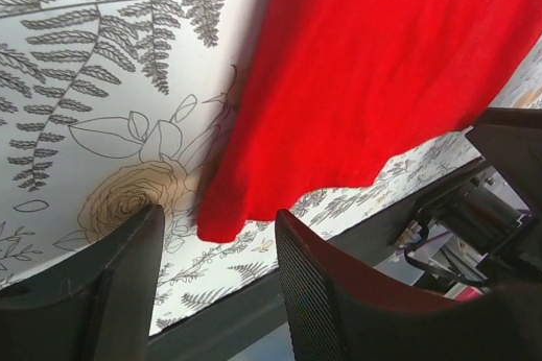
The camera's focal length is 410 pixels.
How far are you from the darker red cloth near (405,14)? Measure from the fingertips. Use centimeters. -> 10.7 cm.
